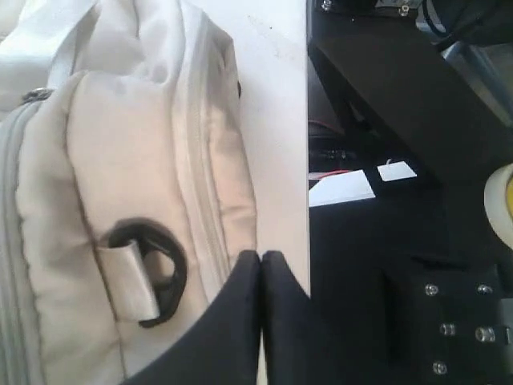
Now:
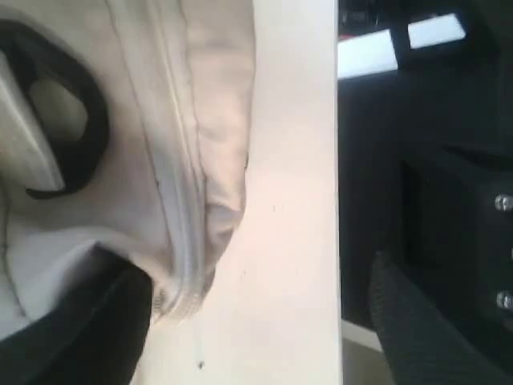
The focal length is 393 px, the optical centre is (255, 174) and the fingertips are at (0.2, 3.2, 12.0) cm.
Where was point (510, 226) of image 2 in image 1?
[440, 308]
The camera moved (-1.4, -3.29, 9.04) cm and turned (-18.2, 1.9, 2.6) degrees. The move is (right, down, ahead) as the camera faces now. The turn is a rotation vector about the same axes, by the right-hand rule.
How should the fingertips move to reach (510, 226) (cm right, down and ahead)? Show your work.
Same point in image 1: (440, 308)
Lens distortion: small
Corrected for the turn = (440, 308) rotated by (18.2, -1.9, -2.6) degrees = (418, 170)
Shift in x = 418 - 510 = -92 px
Pixels from centre = 418 - 255 = 163 px
Depth = (focal length * move right - pixels from centre * move ahead) / shift = (393 * (-1.4) - 163 * 9.04) / (-92) = (-550.2 - 1473.52) / (-92) = -2023.72 / (-92) = 22.0 cm
Right of the camera ~ 14.1 cm
Down from the camera ~ 2.9 cm
From the fingertips = (right, down, depth) - fingertips = (14.1, 2.9, 22.0) - (0.2, 3.2, 12.0) = (13.9, -0.3, 10.0) cm
Between the fingers? no
